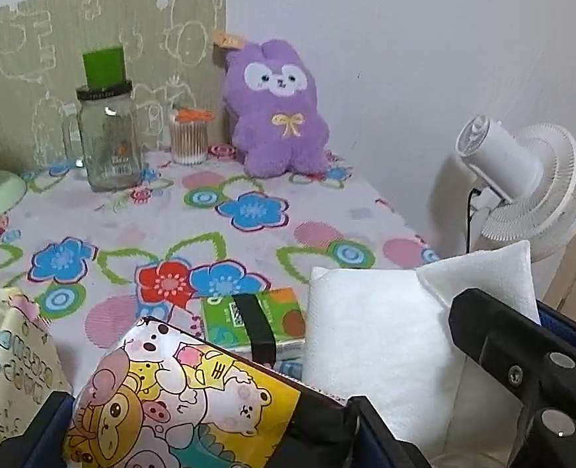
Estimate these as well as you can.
Which one is closer up, the spot at pixel (244, 458) or the spot at pixel (373, 18)?

The spot at pixel (244, 458)

How far does the camera sit from the spot at pixel (14, 292)?

7.2 inches

If you stretched a string from the spot at pixel (283, 181) straight to the spot at pixel (0, 37), how long would it be?

19.1 inches

